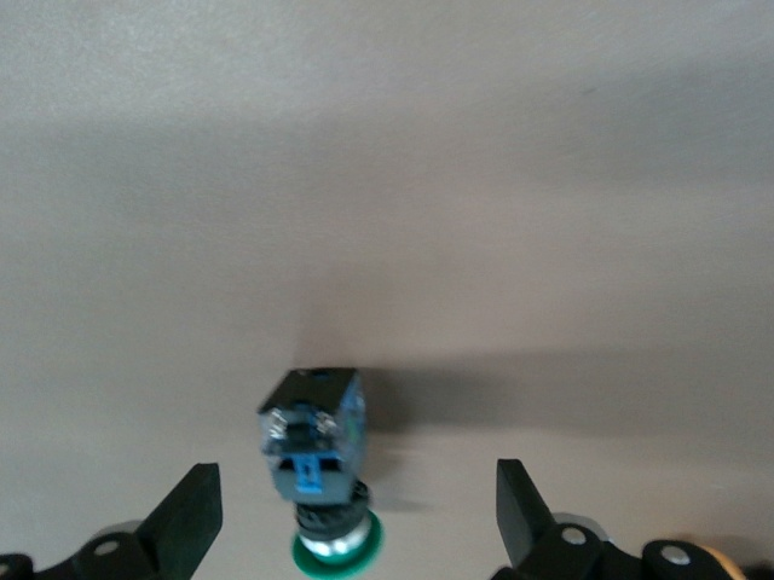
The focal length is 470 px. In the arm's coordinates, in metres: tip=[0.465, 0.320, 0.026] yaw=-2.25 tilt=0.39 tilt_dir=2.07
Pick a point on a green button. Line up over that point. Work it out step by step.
Green button: pixel (316, 467)
Where the gripper would land: (362, 467)
Offset right in the image ≈ -0.013 m
Offset up in the image ≈ 0.009 m
Image right, in the arm's axes = (cos(yaw), sin(yaw)) = (cos(-2.25), sin(-2.25)) = (-0.628, -0.778)
Image up, in the arm's axes = (-sin(yaw), cos(yaw)) = (0.778, -0.628)
Move = offset right × image right + offset up × image up = -0.013 × (-0.628, -0.778) + 0.009 × (0.778, -0.628) = (0.015, 0.004) m
Goal = tip + move = (0.465, 0.320) + (0.015, 0.004) = (0.480, 0.324) m
Length of the move = √(0.015² + 0.004²) = 0.016 m
Lined up before the move (within 0.02 m)? 0.016 < 0.02, so yes
